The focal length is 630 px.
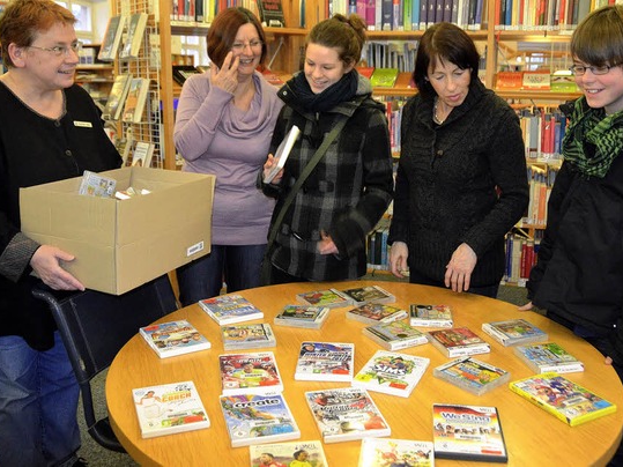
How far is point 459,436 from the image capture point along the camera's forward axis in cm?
118

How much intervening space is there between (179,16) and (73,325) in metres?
2.61

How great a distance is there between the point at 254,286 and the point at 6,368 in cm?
90

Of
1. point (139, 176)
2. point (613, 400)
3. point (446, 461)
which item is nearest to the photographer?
point (446, 461)

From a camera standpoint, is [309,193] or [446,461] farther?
[309,193]

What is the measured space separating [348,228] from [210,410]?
866 mm

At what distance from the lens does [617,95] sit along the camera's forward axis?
158 cm

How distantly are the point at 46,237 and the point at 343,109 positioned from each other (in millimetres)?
967

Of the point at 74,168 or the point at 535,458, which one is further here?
the point at 74,168

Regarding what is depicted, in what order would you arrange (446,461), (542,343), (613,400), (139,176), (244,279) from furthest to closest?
(244,279) → (139,176) → (542,343) → (613,400) → (446,461)

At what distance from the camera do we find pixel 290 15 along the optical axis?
4186mm

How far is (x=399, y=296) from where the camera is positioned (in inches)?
77.9

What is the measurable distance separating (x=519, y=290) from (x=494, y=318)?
2.89m

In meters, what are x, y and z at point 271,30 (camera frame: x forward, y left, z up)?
(3.93, 0.25, 1.27)

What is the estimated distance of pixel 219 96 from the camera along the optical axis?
2231 mm

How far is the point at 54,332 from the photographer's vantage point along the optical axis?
77.4 inches

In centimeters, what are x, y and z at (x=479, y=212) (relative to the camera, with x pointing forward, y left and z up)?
(201, -54, 7)

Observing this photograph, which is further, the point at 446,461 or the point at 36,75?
the point at 36,75

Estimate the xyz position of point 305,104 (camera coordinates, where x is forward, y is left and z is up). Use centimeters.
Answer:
(205, 2, 42)

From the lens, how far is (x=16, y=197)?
175cm

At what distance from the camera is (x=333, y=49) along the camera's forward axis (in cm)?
200

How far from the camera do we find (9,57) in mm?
1748

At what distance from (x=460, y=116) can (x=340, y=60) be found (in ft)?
1.39
